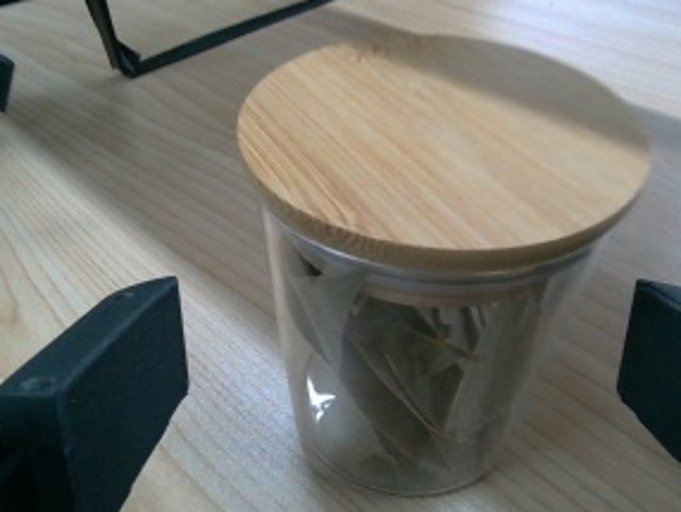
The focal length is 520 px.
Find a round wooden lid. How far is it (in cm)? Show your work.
Position in the image: (446, 155)
Endpoints: (244, 154), (648, 154)
Span in pixels = 648 - 244 = 404 px
Physical span ~ 6.2 cm
Depth = focal length * physical span / span in pixels = 520 * 6.2 / 404 = 8.0 cm
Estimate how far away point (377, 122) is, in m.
0.09
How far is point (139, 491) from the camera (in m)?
0.13
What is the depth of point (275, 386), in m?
0.15
